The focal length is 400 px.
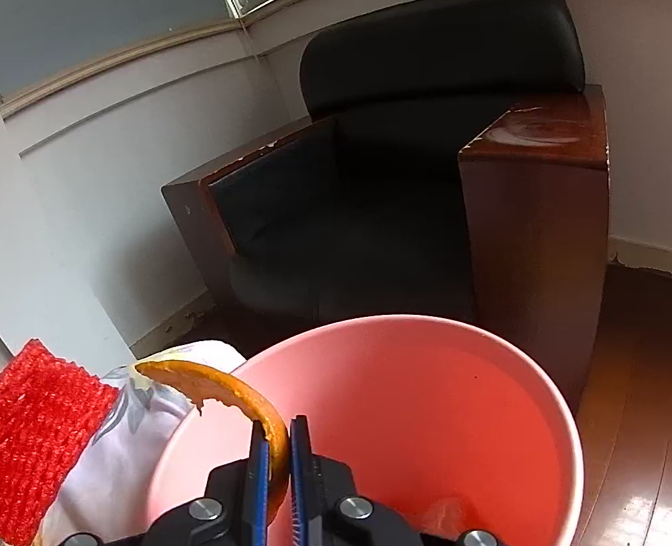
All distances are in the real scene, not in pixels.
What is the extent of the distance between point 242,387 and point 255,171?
83.4 centimetres

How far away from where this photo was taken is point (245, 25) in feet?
4.356

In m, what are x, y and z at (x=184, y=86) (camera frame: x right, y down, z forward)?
(-0.497, -0.669, 1.233)

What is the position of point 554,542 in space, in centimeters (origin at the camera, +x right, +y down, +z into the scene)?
(9.1, 9.9, 11.5)

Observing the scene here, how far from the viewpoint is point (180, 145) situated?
1.271 meters

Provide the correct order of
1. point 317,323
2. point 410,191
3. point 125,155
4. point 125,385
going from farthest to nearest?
1. point 125,155
2. point 410,191
3. point 317,323
4. point 125,385

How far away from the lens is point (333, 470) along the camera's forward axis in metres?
0.092

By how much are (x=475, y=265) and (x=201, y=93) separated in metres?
1.200

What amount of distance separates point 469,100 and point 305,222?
0.493 meters

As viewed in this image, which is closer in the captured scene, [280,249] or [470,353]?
[470,353]

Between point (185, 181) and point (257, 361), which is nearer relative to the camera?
point (257, 361)

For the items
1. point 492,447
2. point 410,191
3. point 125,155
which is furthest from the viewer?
point 125,155

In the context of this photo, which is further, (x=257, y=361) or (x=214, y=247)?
(x=214, y=247)

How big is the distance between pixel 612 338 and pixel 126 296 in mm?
1416

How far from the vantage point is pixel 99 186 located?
1.084 m

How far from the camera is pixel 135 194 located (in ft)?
3.868

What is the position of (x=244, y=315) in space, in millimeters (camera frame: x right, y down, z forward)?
(-207, 95, 898)

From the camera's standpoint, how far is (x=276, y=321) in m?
0.785

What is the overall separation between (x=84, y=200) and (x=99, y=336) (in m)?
0.445

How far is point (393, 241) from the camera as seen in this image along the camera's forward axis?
73.5cm

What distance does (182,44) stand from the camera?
1.171 meters

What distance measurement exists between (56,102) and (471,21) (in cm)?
113.2

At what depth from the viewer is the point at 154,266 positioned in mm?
1269
